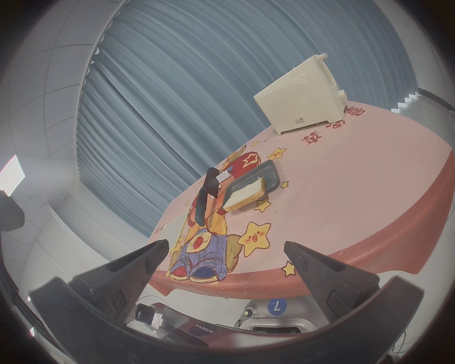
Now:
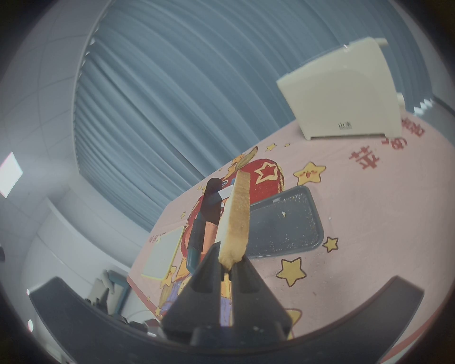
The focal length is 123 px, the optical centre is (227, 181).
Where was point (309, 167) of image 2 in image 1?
[276, 151]
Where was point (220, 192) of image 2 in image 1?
[217, 177]
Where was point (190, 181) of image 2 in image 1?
[188, 182]
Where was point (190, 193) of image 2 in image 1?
[191, 188]
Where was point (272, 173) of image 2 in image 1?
[254, 159]
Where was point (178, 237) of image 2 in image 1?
[184, 218]
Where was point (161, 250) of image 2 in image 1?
[168, 231]
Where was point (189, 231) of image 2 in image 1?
[194, 210]
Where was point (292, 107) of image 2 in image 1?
[264, 113]
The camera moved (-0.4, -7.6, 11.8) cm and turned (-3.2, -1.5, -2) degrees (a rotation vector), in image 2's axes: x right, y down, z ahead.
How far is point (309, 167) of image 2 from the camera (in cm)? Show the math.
Same point in image 1: (276, 151)
Lens distortion: too large to triangulate
Depth ≈ 21.3 cm
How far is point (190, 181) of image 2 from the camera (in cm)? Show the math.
Same point in image 1: (188, 182)
Lens distortion: small
Without the rotation = (188, 182) rotated by (3.2, 1.5, 2) degrees = (192, 174)
Parallax in y = 174 − 181 = -7 px, too small to triangulate
Depth ≈ 136.7 cm
